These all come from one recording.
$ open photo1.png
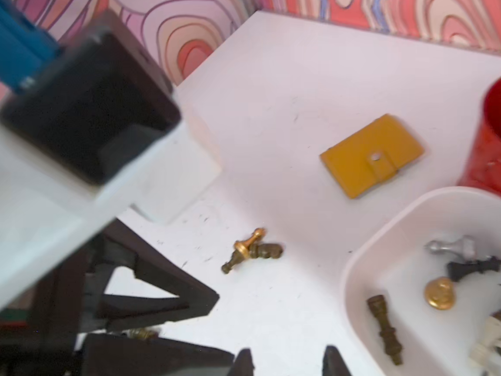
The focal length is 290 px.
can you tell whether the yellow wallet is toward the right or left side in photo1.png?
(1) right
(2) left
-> (1)
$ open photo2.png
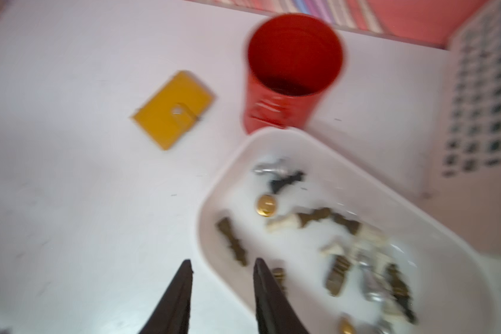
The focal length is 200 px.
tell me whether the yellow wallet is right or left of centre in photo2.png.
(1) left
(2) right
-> (1)
